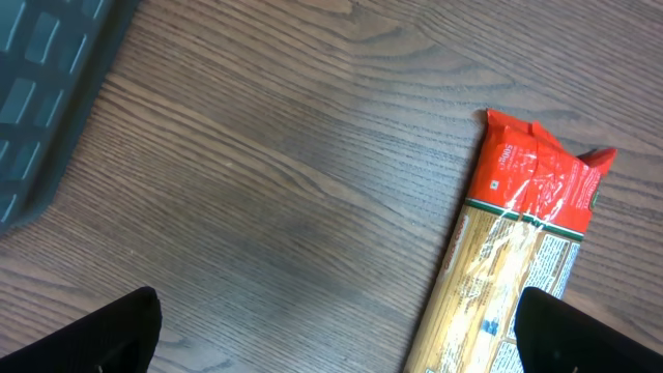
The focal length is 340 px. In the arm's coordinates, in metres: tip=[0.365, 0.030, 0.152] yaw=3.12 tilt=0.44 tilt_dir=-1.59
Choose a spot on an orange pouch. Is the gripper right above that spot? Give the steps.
Orange pouch: at (525, 213)
Where the gripper would land: (331, 228)
Offset right in the image ≈ 0.129 m
Offset up in the image ≈ 0.015 m
Image right, in the arm's axes = (cos(yaw), sin(yaw)) = (cos(3.12), sin(3.12)) = (-1.000, 0.022)
Image up, in the arm's axes = (-sin(yaw), cos(yaw)) = (-0.022, -1.000)
Move = offset right · image right + offset up · image up = 0.129 · (-1.000, 0.022) + 0.015 · (-0.022, -1.000) = (-0.129, -0.012) m
Target = tip + move = (0.365, 0.030) + (-0.129, -0.012) = (0.236, 0.018) m
Distance to move = √((-0.129)² + (-0.012)²) = 0.130 m
Lined up (within 0.02 m)? 0.130 ≥ 0.02, so no
